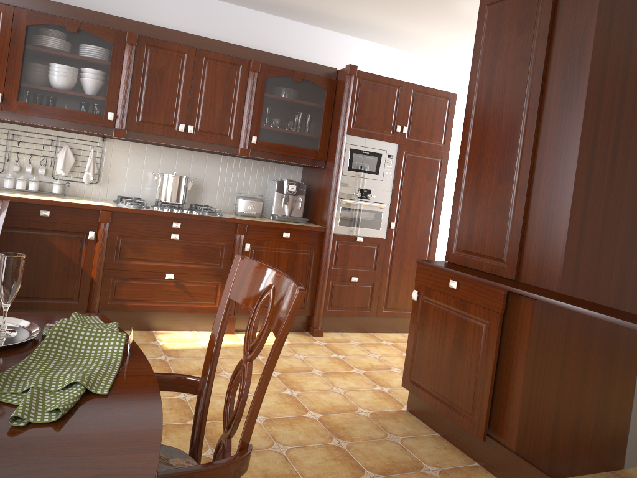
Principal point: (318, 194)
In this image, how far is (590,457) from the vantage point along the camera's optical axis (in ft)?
7.95

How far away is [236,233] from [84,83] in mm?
1380

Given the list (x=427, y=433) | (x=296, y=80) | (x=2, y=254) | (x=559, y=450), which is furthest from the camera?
(x=296, y=80)

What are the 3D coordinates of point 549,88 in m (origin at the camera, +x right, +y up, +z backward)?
(1.03, 0.47, -2.44)

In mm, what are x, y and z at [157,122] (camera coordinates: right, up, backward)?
(-1083, 489, -3705)

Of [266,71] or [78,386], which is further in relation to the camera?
[266,71]

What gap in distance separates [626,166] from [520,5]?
0.90 meters

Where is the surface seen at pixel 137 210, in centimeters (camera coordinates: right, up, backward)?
(-116, -10, -353)

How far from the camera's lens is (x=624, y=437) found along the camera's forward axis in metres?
2.51

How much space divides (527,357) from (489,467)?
52 centimetres

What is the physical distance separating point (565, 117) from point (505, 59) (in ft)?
1.61

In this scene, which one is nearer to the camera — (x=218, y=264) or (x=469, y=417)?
(x=469, y=417)

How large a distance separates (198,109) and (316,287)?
1.57 meters

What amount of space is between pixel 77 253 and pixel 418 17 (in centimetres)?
287

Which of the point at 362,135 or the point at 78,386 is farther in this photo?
the point at 362,135

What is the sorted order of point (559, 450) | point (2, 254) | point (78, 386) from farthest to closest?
point (559, 450) → point (2, 254) → point (78, 386)

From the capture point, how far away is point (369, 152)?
4.28 metres

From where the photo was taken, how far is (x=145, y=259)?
11.9 ft

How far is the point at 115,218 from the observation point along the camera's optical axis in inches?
139

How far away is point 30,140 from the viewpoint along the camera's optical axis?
3802mm

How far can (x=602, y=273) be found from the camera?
2.38m

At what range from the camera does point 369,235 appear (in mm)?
4325

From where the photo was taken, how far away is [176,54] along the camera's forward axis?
12.3 feet
